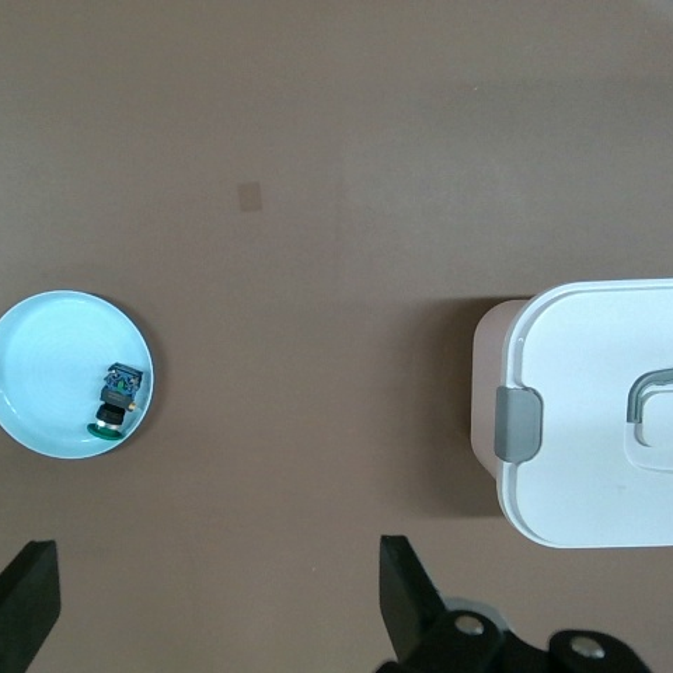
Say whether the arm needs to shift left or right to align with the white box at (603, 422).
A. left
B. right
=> B. right
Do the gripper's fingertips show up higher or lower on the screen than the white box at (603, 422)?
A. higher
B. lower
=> B. lower
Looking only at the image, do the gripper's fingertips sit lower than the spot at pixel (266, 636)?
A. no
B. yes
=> A. no
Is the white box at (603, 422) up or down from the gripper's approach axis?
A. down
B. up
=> A. down
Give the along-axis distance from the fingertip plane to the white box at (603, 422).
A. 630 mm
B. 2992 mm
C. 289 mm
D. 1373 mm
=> C. 289 mm
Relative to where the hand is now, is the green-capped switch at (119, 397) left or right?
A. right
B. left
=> B. left
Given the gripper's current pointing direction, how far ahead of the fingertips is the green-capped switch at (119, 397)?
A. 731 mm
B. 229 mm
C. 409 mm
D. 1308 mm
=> C. 409 mm
